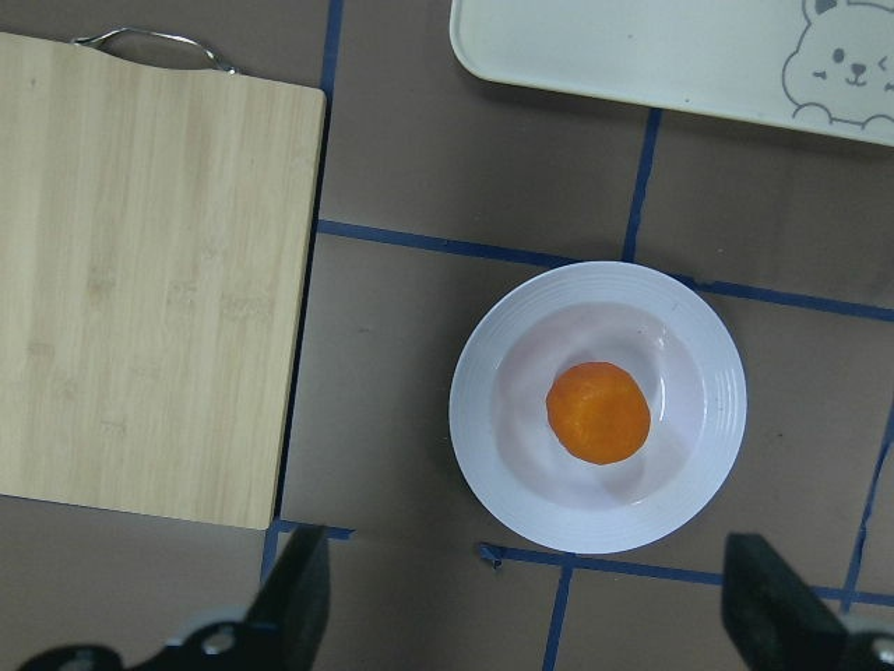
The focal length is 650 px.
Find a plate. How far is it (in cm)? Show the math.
Location: (629, 315)
Opposite edges: (450, 407), (745, 407)
Size in the image = 745 - 450 = 295 px
Actual size ≈ 22.2 cm
Depth = focal length × actual size / size in the image = 650 × 22.2 / 295 = 48.9 cm
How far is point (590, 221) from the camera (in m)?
0.494
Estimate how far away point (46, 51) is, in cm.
44.4
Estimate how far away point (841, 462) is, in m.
0.534
